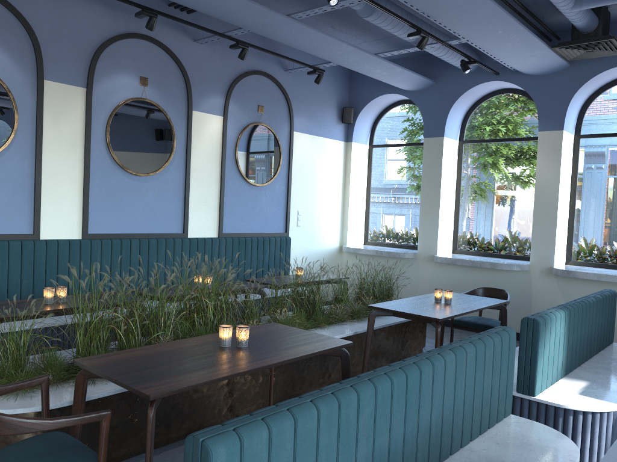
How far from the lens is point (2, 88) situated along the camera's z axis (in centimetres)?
481

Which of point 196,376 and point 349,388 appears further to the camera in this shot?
point 196,376

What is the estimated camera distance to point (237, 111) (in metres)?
6.91

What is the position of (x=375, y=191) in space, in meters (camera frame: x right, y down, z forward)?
(1.12, -0.66, 8.94)

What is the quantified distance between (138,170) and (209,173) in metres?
1.00

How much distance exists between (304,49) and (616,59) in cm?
360

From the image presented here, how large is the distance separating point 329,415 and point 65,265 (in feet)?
14.1

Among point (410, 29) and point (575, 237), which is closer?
point (410, 29)

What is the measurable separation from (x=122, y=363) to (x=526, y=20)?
18.3 feet

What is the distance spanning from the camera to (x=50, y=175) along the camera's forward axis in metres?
5.19

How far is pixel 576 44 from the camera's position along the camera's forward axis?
562 centimetres

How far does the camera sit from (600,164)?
6716mm

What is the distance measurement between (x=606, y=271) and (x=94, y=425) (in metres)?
5.84

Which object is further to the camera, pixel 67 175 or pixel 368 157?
pixel 368 157

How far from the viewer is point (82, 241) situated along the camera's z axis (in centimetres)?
540

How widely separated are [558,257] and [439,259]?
4.84 feet

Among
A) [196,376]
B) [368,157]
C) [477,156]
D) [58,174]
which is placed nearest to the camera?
[196,376]

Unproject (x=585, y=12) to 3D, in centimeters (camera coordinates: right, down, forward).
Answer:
(274, -216, 527)

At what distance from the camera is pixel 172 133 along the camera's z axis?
6.19 metres

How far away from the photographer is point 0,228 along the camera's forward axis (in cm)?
489

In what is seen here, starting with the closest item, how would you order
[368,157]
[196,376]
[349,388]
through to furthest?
[349,388], [196,376], [368,157]

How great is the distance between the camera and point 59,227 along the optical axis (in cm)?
529

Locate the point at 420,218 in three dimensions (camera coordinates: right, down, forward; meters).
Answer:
(1.64, -0.19, 7.83)
